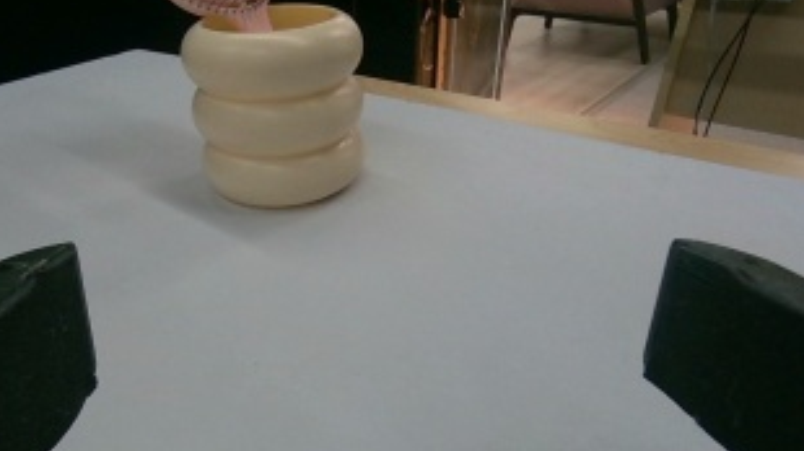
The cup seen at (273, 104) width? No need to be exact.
0.10m
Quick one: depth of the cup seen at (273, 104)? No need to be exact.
0.30m
